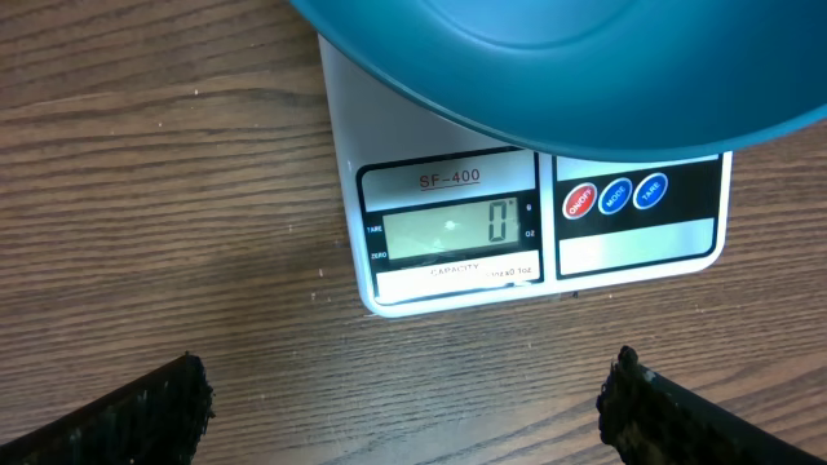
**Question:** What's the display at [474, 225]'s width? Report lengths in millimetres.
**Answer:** about 17 millimetres

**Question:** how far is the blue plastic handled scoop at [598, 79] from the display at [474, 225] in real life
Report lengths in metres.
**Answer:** about 0.066 metres

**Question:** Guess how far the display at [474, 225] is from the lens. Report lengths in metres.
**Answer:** about 0.163 metres

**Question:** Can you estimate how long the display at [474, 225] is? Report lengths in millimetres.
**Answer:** about 52 millimetres

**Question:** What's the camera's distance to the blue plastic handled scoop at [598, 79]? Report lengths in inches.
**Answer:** about 5.4 inches

